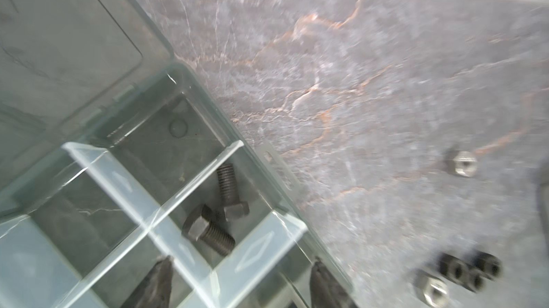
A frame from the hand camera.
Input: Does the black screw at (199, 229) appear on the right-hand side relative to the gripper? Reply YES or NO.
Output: NO
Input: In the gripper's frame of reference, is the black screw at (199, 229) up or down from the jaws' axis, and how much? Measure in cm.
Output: Down 4.1 cm
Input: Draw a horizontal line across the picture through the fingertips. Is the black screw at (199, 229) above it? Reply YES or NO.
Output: YES
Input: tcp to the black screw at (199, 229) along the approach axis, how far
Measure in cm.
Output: Approx. 6.0 cm
